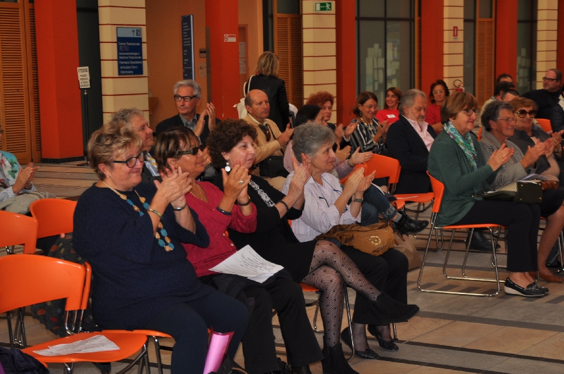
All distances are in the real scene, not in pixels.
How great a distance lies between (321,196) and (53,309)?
175 centimetres

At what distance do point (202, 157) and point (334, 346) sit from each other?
1.18 m

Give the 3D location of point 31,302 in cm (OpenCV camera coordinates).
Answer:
(-108, 50, 359)

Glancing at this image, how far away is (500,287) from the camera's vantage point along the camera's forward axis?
20.4 ft

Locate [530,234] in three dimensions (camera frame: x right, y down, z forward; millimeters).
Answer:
(1769, 336, 5991)

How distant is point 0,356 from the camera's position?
2964 mm

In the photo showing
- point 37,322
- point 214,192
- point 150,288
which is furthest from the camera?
point 37,322

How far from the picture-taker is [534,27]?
24301 mm

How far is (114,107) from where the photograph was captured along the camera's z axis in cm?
1331

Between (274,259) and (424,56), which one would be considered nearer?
(274,259)

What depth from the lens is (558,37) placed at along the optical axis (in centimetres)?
2511

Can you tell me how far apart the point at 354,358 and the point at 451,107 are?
7.87 ft

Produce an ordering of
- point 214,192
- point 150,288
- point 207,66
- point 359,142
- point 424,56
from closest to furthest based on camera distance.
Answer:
point 150,288 → point 214,192 → point 359,142 → point 207,66 → point 424,56

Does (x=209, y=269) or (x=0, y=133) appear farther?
(x=0, y=133)

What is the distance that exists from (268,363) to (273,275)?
44 cm

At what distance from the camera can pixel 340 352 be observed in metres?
4.33

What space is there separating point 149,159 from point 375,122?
12.7 feet

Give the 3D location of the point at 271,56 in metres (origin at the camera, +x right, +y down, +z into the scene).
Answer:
(-0.12, -1.49, 9.61)

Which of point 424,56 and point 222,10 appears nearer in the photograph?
point 222,10

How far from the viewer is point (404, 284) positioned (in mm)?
4826

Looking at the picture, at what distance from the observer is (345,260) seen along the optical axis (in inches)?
173

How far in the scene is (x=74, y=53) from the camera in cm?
1294

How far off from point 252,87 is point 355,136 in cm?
165
